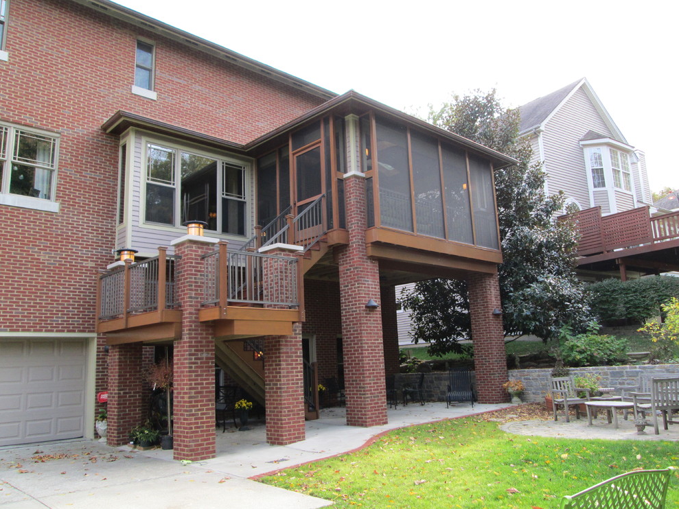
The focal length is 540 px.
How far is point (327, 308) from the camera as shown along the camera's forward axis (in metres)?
15.7

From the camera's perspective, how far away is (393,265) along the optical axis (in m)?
13.1

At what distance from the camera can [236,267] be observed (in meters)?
8.95

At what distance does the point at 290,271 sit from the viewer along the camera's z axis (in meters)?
9.80

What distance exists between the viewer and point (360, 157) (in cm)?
1188

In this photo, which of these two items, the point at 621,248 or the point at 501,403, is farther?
the point at 621,248

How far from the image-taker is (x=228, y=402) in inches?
483

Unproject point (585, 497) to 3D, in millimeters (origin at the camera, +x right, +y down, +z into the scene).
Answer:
(1428, 1410, 3128)

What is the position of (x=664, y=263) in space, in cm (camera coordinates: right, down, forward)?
(1230, 32, 2041)

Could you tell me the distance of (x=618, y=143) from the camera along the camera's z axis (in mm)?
24570

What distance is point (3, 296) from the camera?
34.7ft

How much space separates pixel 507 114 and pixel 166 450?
14574 mm

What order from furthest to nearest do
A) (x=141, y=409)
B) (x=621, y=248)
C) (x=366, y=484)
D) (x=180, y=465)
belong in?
(x=621, y=248) → (x=141, y=409) → (x=180, y=465) → (x=366, y=484)

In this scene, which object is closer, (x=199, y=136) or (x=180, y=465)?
(x=180, y=465)

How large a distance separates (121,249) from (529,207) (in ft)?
39.7

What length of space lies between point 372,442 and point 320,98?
38.7ft

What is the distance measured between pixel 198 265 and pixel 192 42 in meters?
8.23

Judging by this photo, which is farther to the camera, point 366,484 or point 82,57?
point 82,57

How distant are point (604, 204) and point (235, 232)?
17707mm

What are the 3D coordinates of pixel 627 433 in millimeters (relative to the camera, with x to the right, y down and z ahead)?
(4656, 2894, 8737)

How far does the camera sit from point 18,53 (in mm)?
11550

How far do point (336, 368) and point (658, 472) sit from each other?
1250 centimetres

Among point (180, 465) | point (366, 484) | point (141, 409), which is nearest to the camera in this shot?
point (366, 484)
